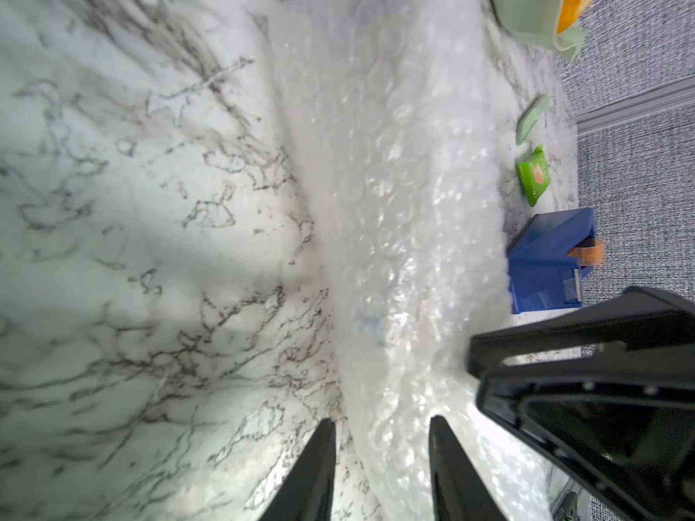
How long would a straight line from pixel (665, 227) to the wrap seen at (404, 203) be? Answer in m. about 0.785 meters
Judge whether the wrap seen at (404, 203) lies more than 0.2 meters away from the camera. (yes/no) no
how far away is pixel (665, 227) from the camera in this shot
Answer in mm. about 540 millimeters
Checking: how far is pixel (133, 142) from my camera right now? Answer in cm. about 9.4 centimeters
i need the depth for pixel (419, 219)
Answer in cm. about 9.4 centimeters
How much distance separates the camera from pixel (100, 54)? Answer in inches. about 3.6 inches
